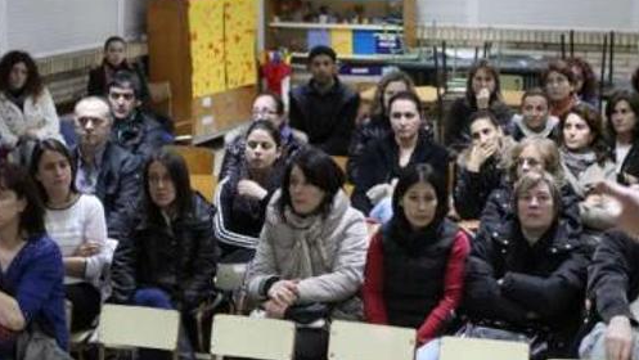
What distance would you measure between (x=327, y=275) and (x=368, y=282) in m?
0.23

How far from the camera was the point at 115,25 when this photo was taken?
40.2 feet

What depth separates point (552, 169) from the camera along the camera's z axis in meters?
6.31

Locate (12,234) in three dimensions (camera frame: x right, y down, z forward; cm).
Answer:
(-122, 22, 548)

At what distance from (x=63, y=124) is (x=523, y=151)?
189 inches

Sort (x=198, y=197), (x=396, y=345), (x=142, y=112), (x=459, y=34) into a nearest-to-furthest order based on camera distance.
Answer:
(x=396, y=345), (x=198, y=197), (x=142, y=112), (x=459, y=34)

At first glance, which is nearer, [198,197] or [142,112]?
[198,197]

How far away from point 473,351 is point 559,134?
308 cm

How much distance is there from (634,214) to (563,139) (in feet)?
18.7

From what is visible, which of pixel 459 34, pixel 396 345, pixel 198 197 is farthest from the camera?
pixel 459 34

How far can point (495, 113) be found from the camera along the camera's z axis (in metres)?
8.71

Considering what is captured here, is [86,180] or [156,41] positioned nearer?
[86,180]

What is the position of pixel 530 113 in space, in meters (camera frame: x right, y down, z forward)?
(1.27, -0.40, 8.14)

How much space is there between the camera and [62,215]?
627 cm

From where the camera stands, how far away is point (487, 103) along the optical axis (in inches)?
355

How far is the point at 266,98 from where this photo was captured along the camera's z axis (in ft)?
26.6

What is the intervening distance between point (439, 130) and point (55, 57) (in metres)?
3.21

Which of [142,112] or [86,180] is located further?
[142,112]

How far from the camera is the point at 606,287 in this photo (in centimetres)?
526

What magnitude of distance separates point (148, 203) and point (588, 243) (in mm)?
1979

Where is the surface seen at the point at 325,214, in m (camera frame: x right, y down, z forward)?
(0.03, 0.15, 5.90)

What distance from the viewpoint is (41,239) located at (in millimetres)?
5475

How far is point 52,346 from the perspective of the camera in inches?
214
